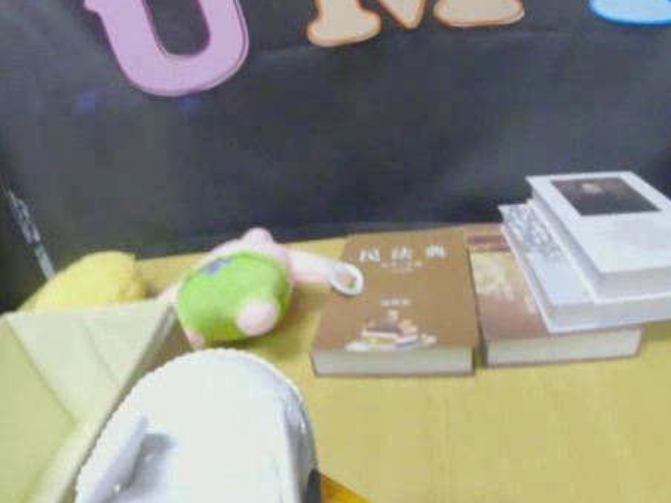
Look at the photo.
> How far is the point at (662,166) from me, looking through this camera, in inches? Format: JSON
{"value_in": 28.8}
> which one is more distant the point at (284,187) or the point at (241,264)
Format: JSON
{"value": "point at (284,187)"}
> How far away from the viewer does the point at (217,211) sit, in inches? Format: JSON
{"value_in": 37.5}
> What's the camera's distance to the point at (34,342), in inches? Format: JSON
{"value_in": 15.4}
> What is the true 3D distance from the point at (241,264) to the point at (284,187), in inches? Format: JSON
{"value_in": 16.0}
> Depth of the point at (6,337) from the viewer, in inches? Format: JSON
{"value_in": 15.0}
